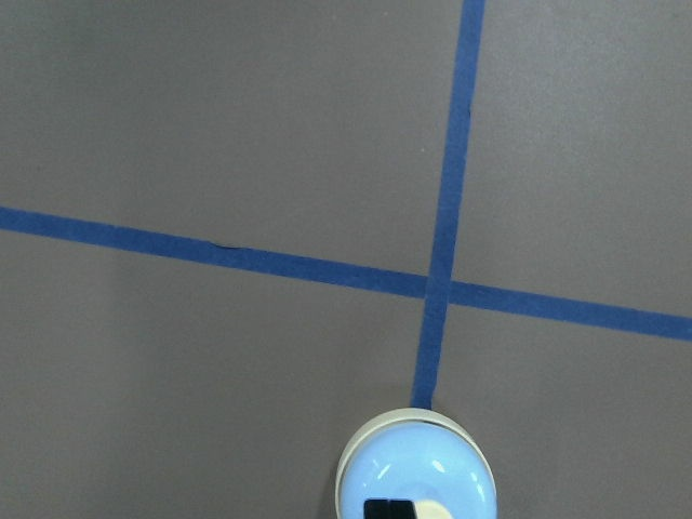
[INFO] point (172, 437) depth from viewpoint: 8.5 in
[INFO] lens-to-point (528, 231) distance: 8.5 in
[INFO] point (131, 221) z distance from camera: 8.7 in
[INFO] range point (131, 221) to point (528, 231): 6.9 in
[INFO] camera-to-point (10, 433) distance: 8.6 in
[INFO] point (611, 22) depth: 8.7 in
